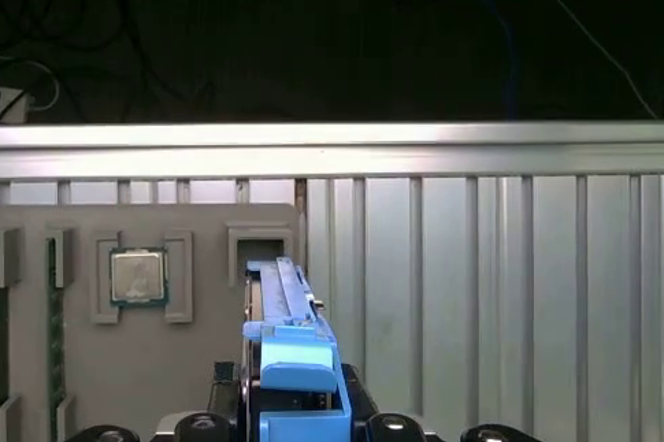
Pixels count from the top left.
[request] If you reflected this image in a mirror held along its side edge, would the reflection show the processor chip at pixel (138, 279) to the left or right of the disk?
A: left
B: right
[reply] B
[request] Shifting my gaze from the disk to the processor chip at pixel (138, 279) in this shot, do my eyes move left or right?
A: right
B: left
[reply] B
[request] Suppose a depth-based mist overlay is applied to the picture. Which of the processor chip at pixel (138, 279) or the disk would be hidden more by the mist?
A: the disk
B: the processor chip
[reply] B
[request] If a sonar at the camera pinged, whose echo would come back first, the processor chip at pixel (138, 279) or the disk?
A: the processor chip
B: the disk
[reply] B
